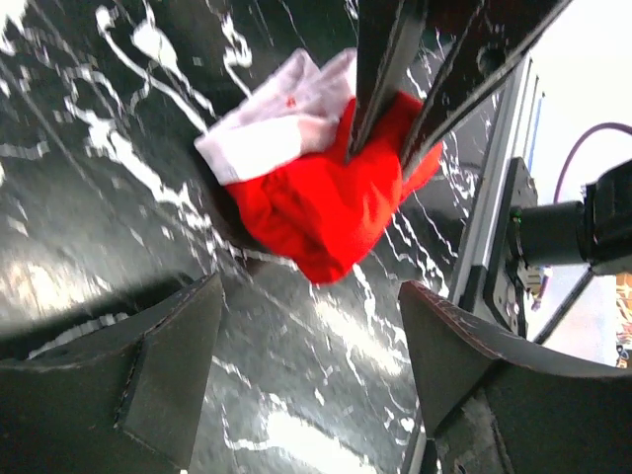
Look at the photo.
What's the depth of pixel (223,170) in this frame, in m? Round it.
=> about 0.16 m
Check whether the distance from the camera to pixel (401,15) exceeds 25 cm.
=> no
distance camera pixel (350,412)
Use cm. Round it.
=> about 21 cm
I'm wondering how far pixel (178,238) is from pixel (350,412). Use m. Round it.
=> about 0.14 m
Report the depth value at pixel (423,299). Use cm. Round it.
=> about 12 cm
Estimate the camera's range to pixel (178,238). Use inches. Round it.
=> about 6 in
